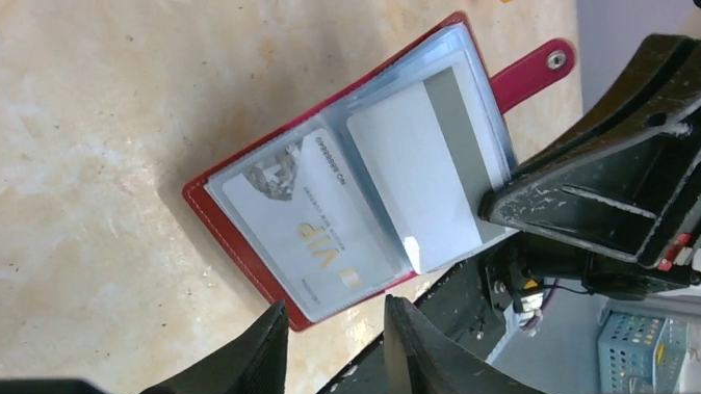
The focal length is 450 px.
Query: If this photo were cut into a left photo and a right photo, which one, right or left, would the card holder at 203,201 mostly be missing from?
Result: right
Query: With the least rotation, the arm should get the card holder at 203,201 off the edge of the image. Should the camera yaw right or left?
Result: right
